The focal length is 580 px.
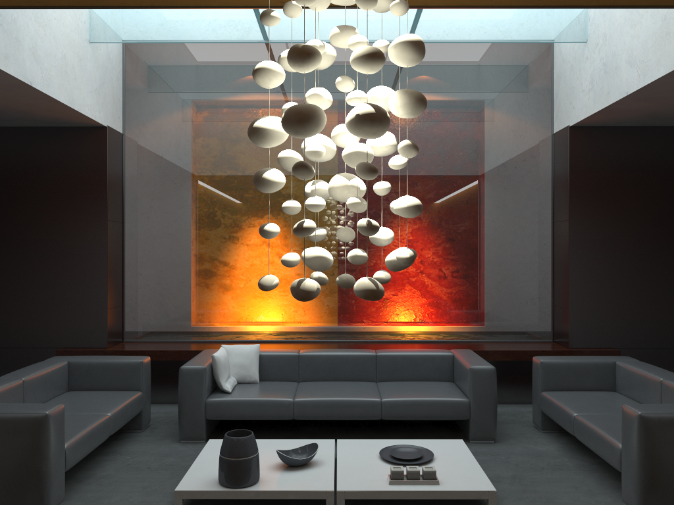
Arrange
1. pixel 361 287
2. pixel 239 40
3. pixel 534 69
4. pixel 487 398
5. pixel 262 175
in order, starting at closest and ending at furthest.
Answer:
pixel 361 287
pixel 262 175
pixel 487 398
pixel 239 40
pixel 534 69

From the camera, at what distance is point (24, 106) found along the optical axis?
17.9ft

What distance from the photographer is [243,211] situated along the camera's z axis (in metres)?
6.77

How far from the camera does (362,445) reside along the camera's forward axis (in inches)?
177

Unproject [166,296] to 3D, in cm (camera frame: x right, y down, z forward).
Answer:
(-197, 51, 677)

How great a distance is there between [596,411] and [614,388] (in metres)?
0.86

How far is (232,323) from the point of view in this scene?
22.2 feet

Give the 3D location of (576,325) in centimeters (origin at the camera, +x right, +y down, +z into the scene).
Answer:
(258, 79, 628)

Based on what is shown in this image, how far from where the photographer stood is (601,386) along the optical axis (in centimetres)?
529

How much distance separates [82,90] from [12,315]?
2.56 m

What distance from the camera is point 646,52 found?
4.73m

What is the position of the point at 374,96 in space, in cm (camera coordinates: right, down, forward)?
(16, -65, 242)

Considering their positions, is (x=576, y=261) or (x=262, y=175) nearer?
(x=262, y=175)

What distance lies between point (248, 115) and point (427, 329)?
10.6ft

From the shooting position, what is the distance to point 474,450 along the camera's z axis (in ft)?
15.9

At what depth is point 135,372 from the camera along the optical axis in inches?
209

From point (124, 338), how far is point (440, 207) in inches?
156

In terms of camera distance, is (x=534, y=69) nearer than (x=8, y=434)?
No

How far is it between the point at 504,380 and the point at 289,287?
2.60 metres

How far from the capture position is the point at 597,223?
628 cm

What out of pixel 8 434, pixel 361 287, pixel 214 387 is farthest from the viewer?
pixel 214 387

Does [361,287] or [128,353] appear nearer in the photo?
[361,287]

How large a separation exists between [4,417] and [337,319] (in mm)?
3807
